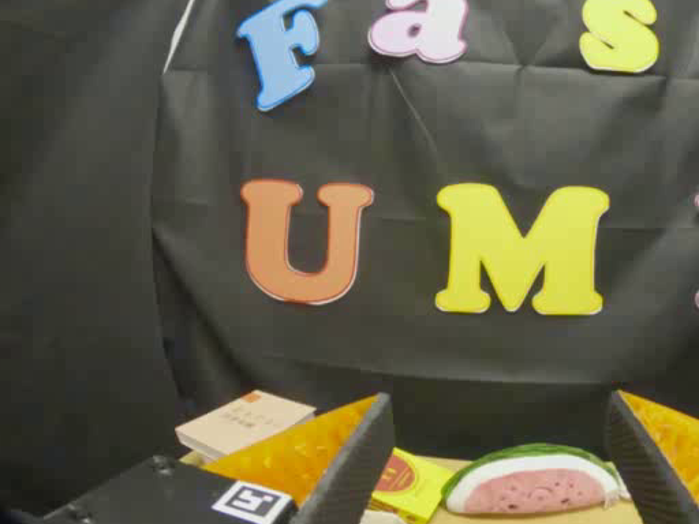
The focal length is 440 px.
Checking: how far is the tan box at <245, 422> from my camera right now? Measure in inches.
31.9 in
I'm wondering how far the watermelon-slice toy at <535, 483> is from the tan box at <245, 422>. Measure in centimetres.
54.1 cm
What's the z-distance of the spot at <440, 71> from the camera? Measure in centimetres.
86.0 cm
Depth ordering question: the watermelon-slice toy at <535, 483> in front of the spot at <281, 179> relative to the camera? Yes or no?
Yes
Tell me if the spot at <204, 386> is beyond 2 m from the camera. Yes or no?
No
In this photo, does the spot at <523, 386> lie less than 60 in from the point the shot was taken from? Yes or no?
Yes
